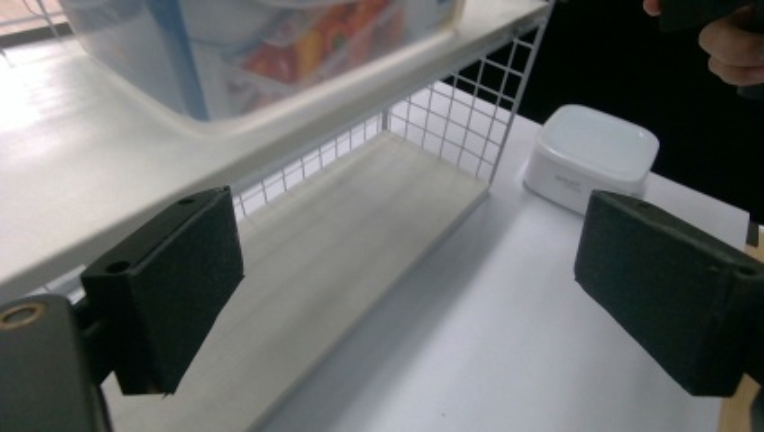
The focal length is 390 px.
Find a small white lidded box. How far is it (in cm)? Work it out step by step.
Position in the image: (590, 157)
Edges: (535, 143), (643, 182)
Size in the image = √((643 − 535)² + (182 − 143)²) = 115 px
True size ≈ 11.0 cm
Distance from the camera = focal length × true size / size in the image = 390 × 11.0 / 115 = 37.3 cm
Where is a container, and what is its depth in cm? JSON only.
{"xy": [271, 45], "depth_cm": 14.1}
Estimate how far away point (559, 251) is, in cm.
39.4
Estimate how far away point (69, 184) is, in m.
0.126
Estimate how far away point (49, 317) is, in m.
0.058
